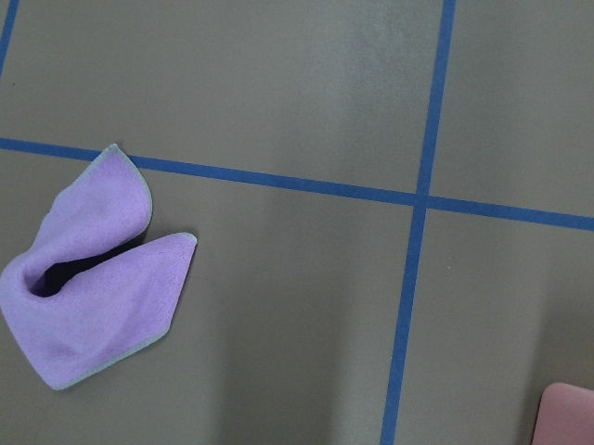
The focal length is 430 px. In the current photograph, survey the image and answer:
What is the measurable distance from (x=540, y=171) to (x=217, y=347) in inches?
11.27

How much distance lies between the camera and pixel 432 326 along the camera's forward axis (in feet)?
1.066

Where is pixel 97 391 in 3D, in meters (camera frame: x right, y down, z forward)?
(-0.165, 0.141, 0.354)

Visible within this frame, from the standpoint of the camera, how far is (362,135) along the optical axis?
1.141 feet

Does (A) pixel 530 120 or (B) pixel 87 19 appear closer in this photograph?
(A) pixel 530 120

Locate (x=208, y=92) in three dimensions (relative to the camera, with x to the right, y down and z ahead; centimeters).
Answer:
(-7.7, -11.1, 36.9)

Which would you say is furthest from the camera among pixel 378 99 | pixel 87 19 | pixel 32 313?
pixel 87 19

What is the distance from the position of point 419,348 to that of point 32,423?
32.5cm

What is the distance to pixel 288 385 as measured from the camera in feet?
1.096

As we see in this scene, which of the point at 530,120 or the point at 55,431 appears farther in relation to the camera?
the point at 55,431

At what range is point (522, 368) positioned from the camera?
314mm

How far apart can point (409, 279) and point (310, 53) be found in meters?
0.204

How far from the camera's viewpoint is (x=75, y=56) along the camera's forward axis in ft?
1.279

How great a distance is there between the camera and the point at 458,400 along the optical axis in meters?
0.317

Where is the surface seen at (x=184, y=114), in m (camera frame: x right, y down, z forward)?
(-0.098, -0.092, 0.370)

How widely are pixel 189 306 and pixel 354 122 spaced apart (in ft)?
0.661

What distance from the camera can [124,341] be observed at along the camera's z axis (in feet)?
1.134

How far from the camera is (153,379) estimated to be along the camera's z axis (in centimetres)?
34.9

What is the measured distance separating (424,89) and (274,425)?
291mm

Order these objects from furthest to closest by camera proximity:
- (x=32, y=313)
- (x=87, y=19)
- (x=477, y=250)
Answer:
(x=87, y=19), (x=477, y=250), (x=32, y=313)

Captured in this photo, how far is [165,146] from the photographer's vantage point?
369mm

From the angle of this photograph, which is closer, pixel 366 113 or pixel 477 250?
pixel 477 250

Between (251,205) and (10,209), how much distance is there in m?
0.220
